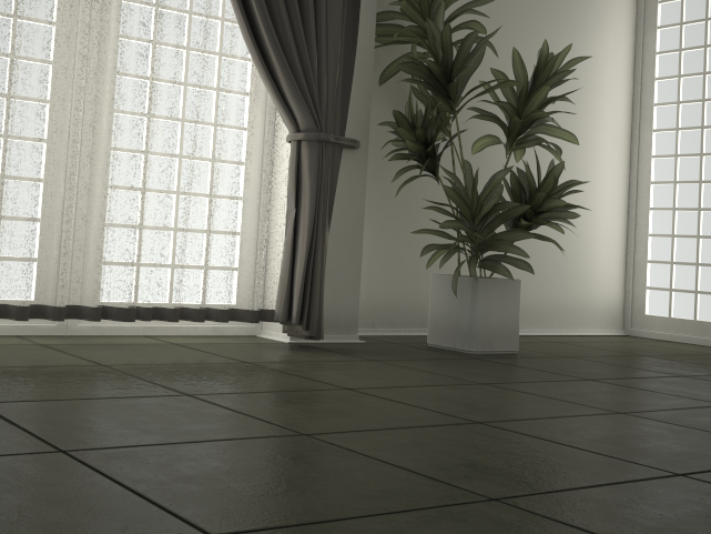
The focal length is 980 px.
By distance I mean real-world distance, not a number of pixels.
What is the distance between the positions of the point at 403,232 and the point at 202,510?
3793mm

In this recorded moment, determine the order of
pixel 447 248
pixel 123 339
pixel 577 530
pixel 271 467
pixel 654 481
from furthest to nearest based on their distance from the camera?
1. pixel 447 248
2. pixel 123 339
3. pixel 654 481
4. pixel 271 467
5. pixel 577 530

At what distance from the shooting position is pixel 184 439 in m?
2.24

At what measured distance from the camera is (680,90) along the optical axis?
6.32m

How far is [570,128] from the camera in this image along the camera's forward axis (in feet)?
20.3

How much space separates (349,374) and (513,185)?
5.40 feet

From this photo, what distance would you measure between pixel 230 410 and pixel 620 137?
4535mm

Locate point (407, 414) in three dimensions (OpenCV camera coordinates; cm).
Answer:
(14, 41, 281)

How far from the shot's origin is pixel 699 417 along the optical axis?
3.17 m

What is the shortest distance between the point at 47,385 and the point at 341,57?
2.26 m

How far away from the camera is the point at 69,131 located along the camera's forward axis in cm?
378

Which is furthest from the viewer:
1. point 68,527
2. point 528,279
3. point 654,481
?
point 528,279

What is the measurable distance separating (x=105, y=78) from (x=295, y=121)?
2.77 feet

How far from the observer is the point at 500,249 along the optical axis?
4.58 meters

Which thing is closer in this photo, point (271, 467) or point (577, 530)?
point (577, 530)

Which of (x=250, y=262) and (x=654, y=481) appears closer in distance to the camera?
(x=654, y=481)

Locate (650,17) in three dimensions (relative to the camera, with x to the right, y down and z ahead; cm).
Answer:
(194, -164, 649)

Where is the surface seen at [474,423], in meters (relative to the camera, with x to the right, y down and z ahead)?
(0.32, 0.42, 2.75)

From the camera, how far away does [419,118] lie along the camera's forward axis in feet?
16.2

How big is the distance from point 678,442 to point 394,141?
249 centimetres

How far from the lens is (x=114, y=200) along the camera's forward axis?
399cm

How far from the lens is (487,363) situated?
4288 mm

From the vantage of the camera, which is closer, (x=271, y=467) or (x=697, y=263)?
(x=271, y=467)
